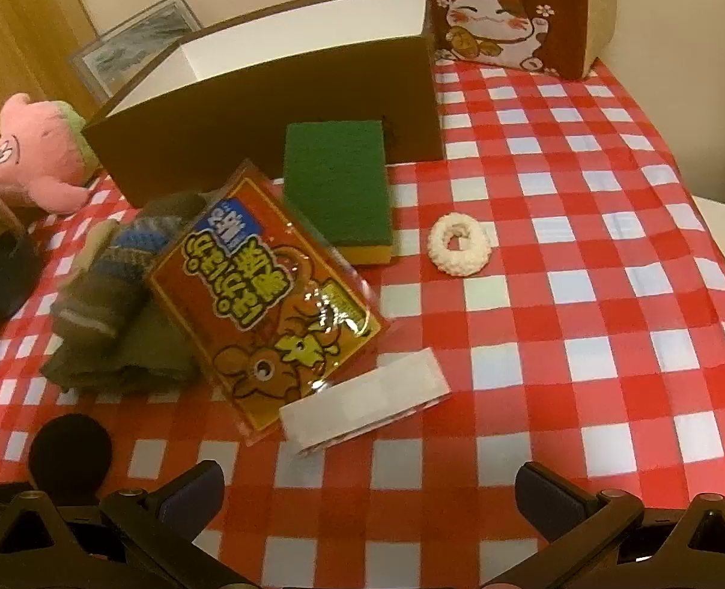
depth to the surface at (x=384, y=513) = 0.201 metres.
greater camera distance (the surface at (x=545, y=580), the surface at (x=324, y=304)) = The surface at (x=324, y=304).
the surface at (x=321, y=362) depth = 0.256 metres.
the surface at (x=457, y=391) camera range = 0.237 metres.
